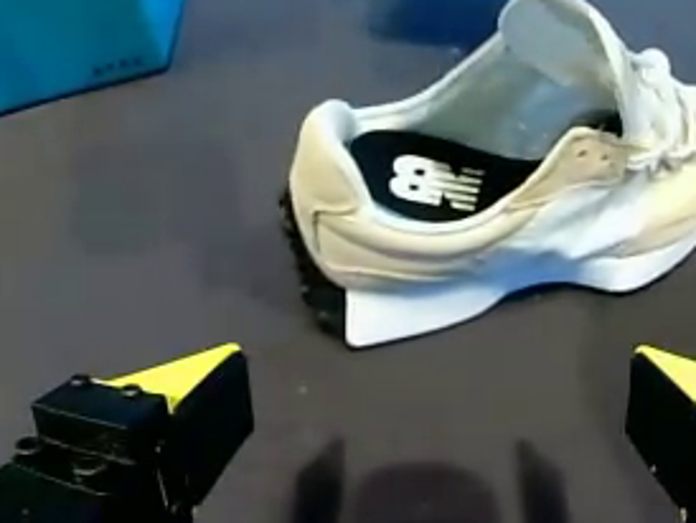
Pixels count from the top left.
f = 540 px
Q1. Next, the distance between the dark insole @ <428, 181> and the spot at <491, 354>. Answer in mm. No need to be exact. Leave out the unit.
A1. 98

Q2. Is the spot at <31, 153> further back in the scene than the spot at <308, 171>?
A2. yes

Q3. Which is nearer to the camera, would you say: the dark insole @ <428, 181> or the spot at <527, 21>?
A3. spot at <527, 21>

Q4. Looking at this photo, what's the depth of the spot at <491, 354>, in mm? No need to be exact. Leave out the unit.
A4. 274

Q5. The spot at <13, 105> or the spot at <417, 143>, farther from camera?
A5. spot at <13, 105>

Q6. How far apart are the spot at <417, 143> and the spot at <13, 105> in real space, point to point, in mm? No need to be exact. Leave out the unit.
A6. 409

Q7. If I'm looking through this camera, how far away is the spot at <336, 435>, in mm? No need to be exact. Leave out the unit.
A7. 263

